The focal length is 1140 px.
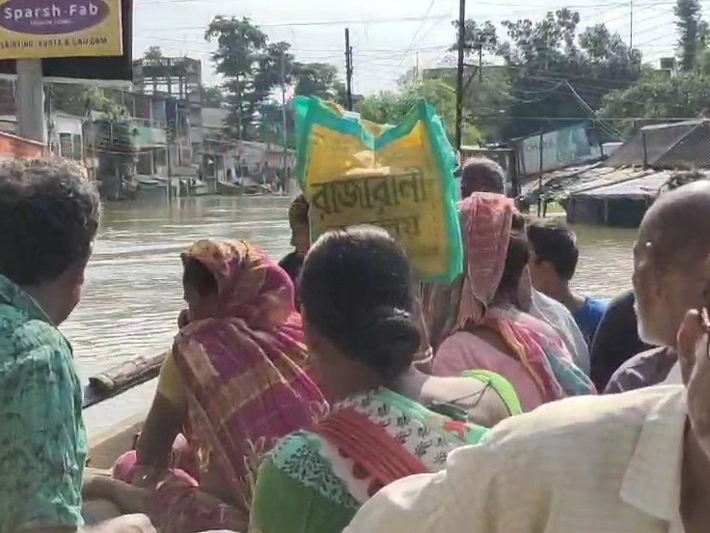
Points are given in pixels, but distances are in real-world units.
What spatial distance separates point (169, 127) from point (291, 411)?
64793mm

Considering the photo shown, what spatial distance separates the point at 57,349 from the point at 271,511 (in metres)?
0.51

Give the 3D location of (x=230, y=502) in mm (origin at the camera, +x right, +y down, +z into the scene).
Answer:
(-346, 655, 3214)

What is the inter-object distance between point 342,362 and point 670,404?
971 millimetres

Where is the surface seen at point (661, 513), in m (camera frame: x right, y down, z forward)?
(0.35, 0.28, 1.29)

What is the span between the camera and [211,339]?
124 inches

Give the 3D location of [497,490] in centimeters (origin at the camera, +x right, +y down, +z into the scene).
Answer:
(17, 26, 134)

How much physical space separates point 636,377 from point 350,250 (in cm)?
82

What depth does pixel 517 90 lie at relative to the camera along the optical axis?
58.0m

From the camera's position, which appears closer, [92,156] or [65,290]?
[65,290]

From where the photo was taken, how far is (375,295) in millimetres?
2252

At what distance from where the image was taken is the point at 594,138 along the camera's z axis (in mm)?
44131

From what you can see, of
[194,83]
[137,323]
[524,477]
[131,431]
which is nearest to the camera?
[524,477]

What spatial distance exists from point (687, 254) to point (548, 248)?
2527mm

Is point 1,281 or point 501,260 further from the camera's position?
point 501,260

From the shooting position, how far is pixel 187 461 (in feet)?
11.7

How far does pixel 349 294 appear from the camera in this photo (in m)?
2.25

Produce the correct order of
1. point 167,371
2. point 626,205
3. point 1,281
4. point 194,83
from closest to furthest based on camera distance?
point 1,281 < point 167,371 < point 626,205 < point 194,83

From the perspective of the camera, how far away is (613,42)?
63.9 meters

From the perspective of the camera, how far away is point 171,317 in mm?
15172

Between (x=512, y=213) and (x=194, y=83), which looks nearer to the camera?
(x=512, y=213)

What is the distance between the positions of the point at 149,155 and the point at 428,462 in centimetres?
6006

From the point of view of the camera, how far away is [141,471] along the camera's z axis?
3465mm
